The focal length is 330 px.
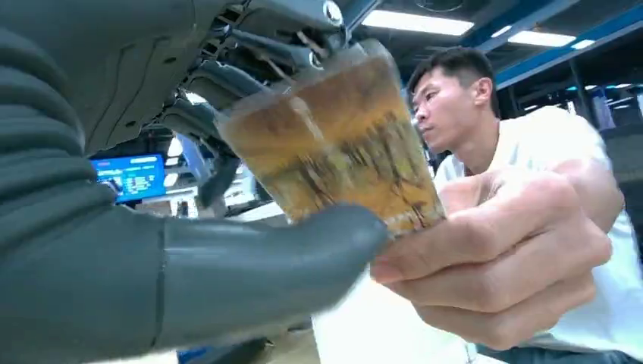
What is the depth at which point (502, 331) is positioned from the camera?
0.411 feet

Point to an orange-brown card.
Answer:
(341, 145)
